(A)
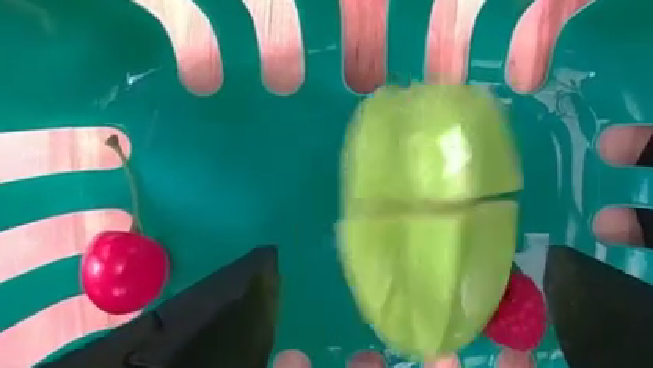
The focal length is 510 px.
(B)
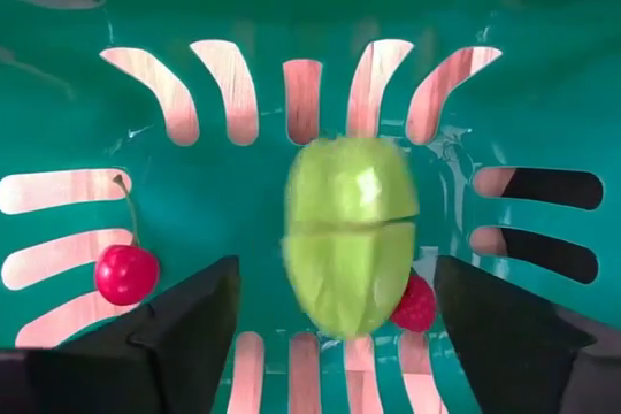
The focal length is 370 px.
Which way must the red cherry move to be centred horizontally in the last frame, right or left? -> Right
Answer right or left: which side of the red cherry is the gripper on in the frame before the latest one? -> Right
